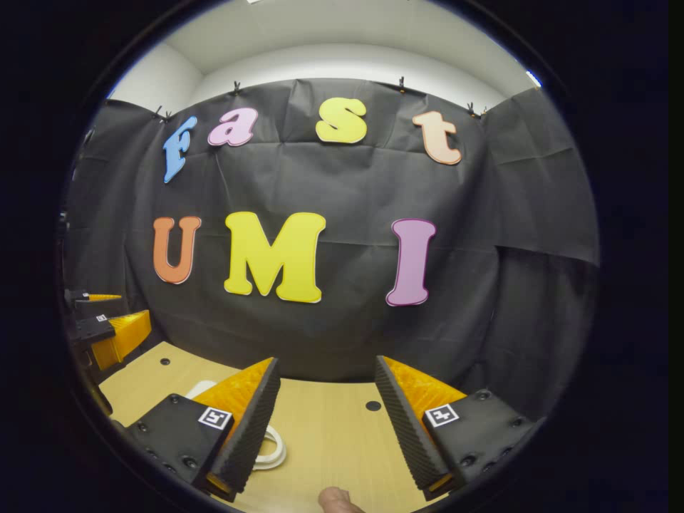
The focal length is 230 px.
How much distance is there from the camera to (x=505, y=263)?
772 mm

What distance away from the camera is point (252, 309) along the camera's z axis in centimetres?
72.1

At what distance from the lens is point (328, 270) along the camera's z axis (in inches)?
28.12

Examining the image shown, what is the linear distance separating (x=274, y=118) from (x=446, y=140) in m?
0.63

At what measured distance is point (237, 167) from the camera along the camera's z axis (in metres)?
0.70

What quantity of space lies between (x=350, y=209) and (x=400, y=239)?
7.31 inches

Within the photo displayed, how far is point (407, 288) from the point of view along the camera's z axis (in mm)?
718

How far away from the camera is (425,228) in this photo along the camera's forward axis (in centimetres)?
71.1

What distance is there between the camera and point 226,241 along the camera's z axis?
2.373ft

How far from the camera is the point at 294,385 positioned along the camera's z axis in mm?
695

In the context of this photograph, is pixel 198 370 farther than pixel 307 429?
Yes

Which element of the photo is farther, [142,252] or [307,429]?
[142,252]

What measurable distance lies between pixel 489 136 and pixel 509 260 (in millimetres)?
606

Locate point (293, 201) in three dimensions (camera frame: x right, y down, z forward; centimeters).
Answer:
(-14.6, -19.6, 70.4)

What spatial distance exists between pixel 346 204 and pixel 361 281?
27.1cm

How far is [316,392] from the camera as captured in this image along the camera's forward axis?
0.67m

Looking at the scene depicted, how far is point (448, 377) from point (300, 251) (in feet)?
2.64

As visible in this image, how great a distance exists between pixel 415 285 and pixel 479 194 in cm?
47.3

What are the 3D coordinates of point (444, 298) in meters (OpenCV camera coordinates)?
(0.357, 0.153, 0.740)

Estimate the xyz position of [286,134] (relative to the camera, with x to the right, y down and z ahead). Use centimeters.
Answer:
(-17.7, -48.7, 69.7)
